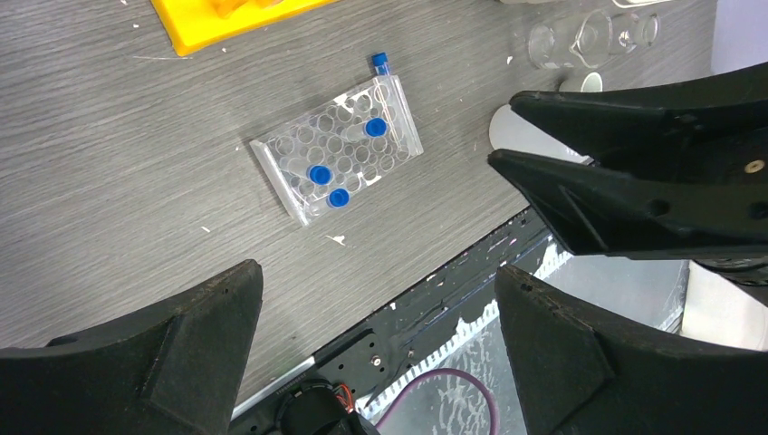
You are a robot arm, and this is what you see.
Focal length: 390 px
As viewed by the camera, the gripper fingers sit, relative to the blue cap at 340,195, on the right.
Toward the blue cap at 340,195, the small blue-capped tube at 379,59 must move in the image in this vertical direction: down.
